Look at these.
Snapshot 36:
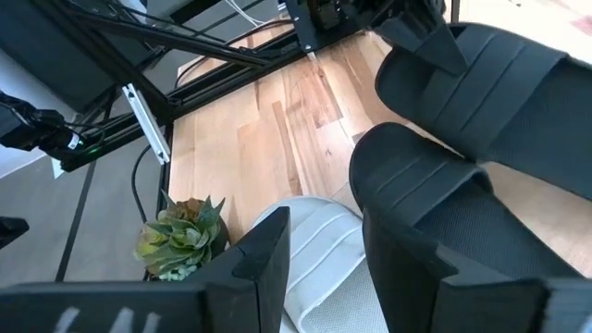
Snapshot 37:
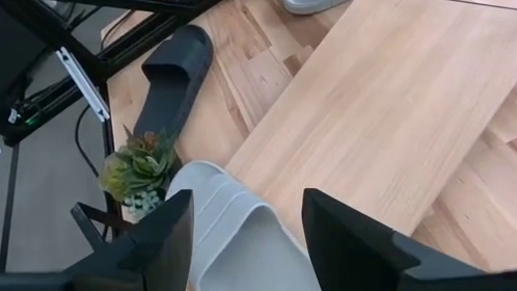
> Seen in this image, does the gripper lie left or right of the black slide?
right
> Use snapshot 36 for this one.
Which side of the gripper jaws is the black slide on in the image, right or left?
right
